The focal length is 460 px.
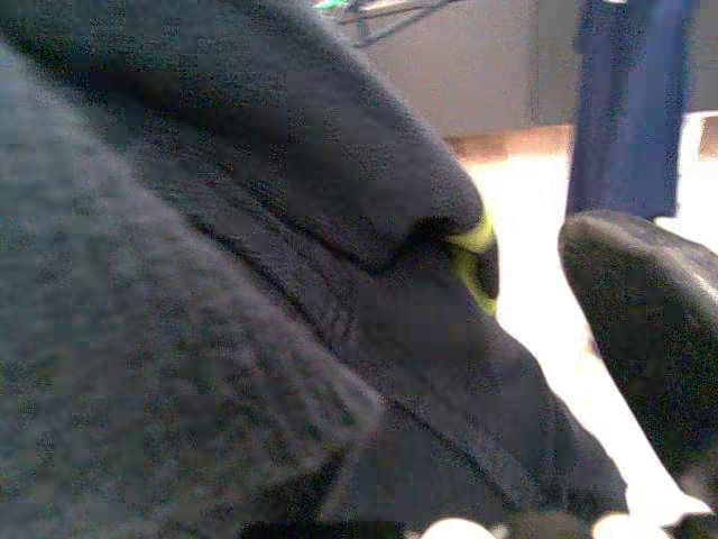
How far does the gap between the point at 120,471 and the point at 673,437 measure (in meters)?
0.081

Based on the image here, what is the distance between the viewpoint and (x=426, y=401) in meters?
0.097

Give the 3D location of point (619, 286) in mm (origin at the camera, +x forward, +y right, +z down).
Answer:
(76, 43, 4)

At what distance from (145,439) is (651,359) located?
0.255ft

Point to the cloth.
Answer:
[257, 257]

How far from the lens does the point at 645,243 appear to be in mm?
71

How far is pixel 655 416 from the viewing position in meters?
0.071

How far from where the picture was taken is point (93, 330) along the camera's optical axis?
0.064m

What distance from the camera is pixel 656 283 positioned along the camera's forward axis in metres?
0.068

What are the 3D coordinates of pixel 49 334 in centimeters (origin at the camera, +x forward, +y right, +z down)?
(6.2, -4.3, 1.0)

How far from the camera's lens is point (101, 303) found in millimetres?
64

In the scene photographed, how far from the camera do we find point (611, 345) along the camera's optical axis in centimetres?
8.1

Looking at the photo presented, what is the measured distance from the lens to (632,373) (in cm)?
7.6
